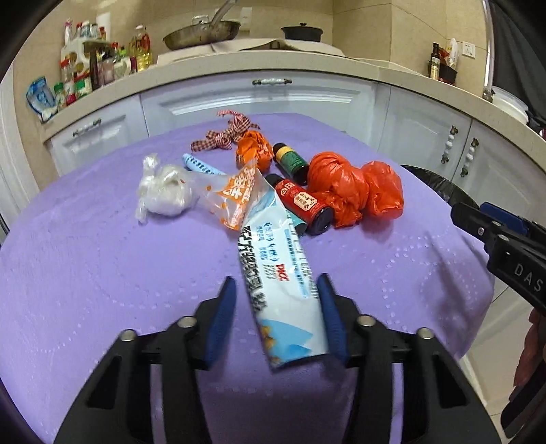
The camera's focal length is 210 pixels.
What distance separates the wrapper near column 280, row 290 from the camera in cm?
10.3 centimetres
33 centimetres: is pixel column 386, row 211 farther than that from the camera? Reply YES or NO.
NO
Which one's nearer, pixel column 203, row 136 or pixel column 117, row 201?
pixel column 117, row 201
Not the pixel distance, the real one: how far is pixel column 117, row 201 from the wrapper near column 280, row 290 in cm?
22.2 centimetres
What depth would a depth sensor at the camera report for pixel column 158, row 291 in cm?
11.9 centimetres
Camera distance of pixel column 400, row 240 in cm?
15.4 centimetres
